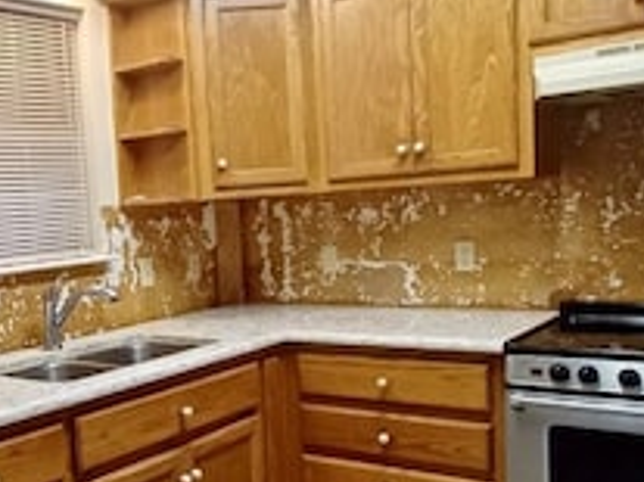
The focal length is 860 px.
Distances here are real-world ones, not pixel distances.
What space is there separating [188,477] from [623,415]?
44.3 inches

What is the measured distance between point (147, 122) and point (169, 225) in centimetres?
43

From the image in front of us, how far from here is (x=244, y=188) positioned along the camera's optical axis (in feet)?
10.3

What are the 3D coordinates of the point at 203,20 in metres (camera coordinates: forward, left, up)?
(3.07, 0.43, 0.77)

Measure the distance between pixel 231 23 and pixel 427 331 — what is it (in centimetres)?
126

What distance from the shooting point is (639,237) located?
307 centimetres

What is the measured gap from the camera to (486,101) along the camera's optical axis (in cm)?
293

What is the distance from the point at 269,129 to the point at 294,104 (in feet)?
0.40

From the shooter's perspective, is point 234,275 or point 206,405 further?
point 234,275

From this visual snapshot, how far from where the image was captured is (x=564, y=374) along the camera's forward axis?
2501 millimetres

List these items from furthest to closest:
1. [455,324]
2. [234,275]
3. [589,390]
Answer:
[234,275], [455,324], [589,390]

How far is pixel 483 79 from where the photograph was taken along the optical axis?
2938 millimetres

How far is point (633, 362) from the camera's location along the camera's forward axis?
95.4 inches

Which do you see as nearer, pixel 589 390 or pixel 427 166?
pixel 589 390

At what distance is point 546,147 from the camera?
306 cm

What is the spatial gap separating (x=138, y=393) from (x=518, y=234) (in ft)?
5.11

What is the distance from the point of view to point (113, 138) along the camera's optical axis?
3.17m

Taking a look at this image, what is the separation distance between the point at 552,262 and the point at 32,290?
5.73ft

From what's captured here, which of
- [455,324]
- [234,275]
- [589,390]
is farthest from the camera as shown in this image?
[234,275]

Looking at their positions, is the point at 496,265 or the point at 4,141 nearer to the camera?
the point at 4,141

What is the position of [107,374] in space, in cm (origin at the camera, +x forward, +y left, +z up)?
(220, 57, -35)

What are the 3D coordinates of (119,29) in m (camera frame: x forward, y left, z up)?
(3.18, 0.76, 0.79)

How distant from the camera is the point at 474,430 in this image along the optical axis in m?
2.65
